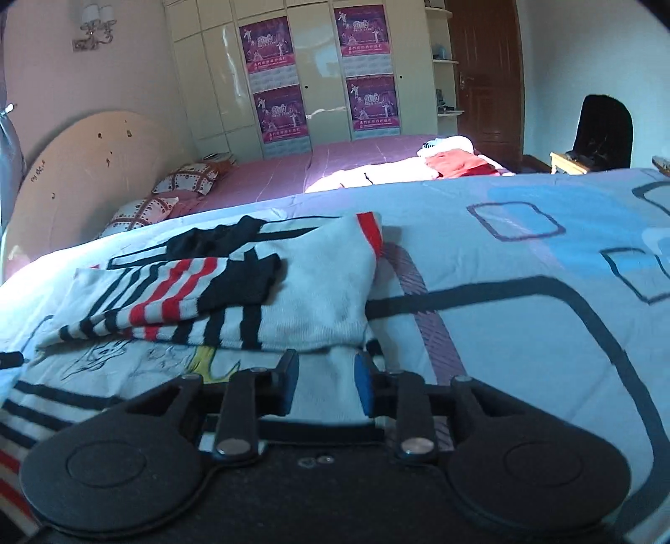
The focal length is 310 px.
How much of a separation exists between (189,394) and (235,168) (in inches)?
84.74

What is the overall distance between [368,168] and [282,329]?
1205mm

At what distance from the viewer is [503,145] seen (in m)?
2.773

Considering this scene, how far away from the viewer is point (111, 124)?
126.3 cm

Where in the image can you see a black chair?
[601,125]

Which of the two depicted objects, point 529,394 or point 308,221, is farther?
point 308,221

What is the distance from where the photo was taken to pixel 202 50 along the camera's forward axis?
1856 millimetres

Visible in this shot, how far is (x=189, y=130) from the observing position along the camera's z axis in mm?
2253

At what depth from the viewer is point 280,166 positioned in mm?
1815

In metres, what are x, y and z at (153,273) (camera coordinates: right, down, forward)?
(-0.222, -0.017, 0.356)

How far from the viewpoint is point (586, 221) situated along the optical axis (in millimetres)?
317

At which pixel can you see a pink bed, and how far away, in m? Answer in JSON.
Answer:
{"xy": [319, 167], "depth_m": 1.493}

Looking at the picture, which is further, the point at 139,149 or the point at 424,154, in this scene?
the point at 139,149

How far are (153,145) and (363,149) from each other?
138.6 centimetres

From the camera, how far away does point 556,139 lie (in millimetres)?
2210

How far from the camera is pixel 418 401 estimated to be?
7.8 centimetres

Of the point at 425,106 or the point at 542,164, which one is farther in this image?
the point at 542,164

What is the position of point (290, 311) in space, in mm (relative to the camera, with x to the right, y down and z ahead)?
(-32, 22, 268)

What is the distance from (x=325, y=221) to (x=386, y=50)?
2405mm
